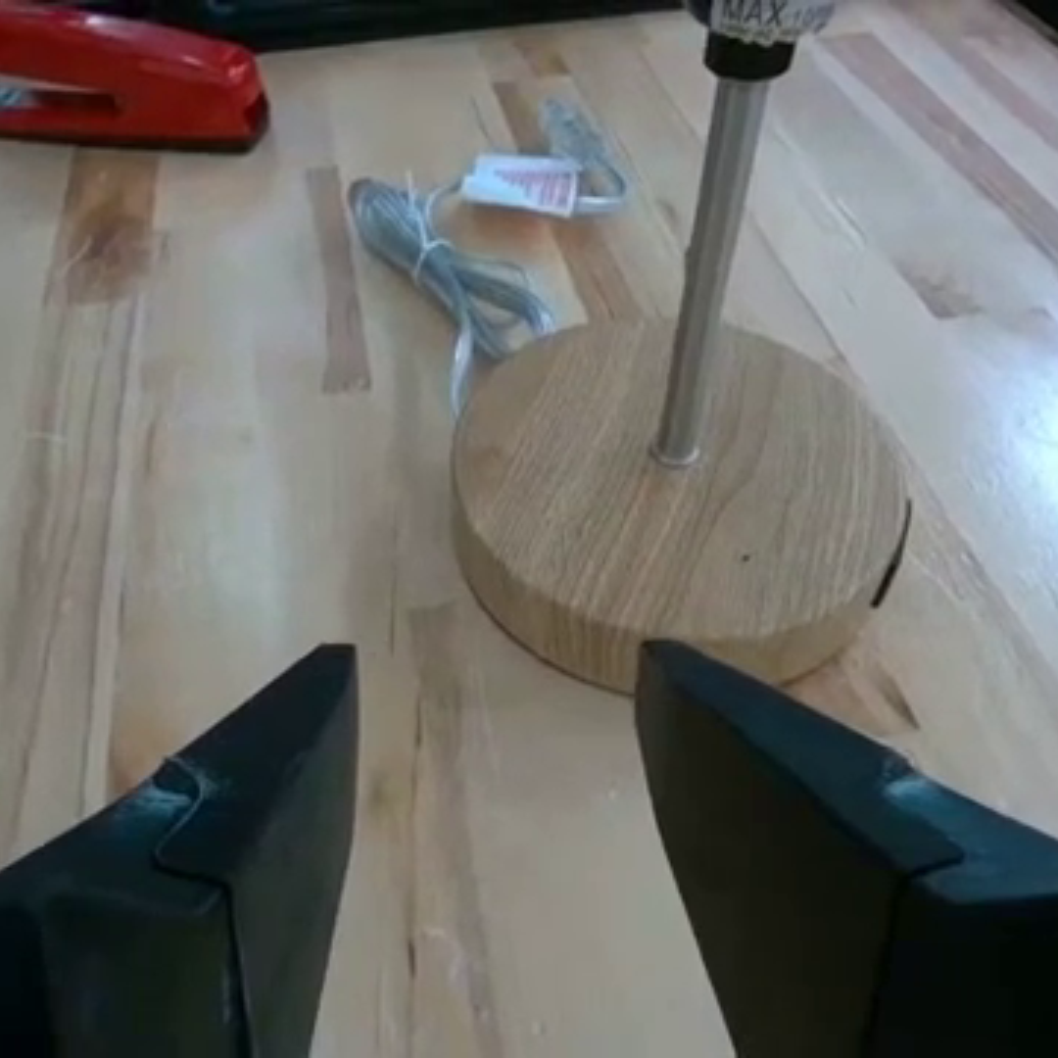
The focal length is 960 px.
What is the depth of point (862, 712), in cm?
27.6
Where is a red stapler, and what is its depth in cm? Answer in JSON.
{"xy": [86, 77], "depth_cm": 49.0}
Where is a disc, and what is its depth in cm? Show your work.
Position in the image: (727, 553)
Edge pixels: (457, 515), (903, 490)
Size in the image = sqrt((903 - 457)**2 + (515 - 490)**2) = 447 px
Physical size ~ 13.4 cm
Distance = focal length * physical size / size in the image = 960 * 13.4 / 447 = 28.8 cm
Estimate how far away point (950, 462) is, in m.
0.338
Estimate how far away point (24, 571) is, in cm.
32.3
